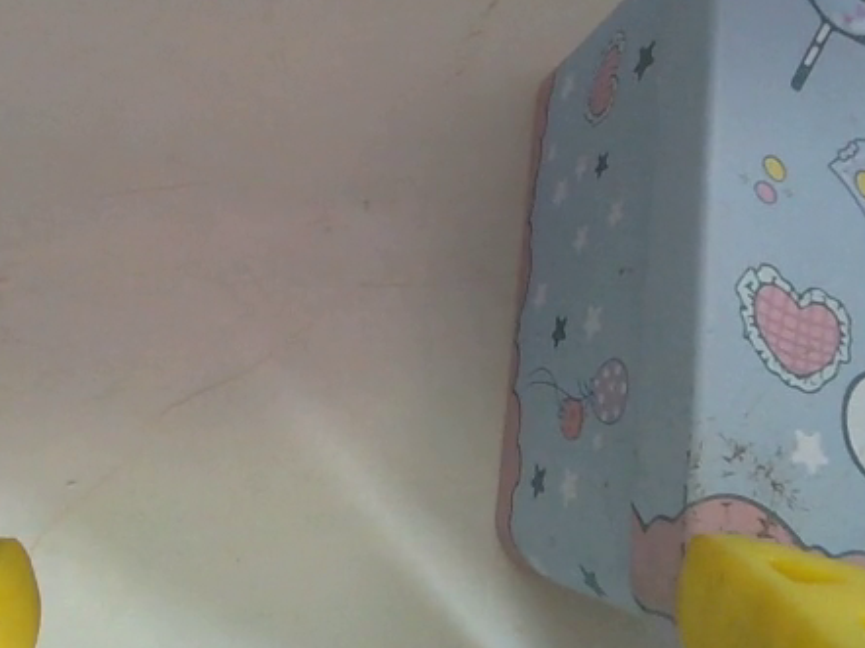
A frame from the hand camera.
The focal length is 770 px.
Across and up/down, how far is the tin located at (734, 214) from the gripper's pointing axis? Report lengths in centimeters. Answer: 5.5 right, 3.4 up
